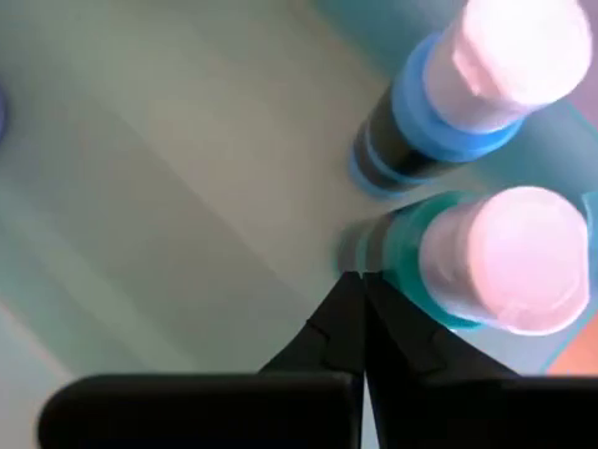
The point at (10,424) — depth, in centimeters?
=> The point at (10,424) sits about 15.6 cm away.
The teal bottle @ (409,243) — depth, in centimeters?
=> The teal bottle @ (409,243) sits about 9.9 cm away.
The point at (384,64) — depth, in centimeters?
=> The point at (384,64) sits about 17.2 cm away.
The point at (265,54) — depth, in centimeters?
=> The point at (265,54) sits about 17.4 cm away.
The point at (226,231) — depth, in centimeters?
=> The point at (226,231) sits about 16.7 cm away.
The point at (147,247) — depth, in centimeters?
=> The point at (147,247) sits about 16.5 cm away.
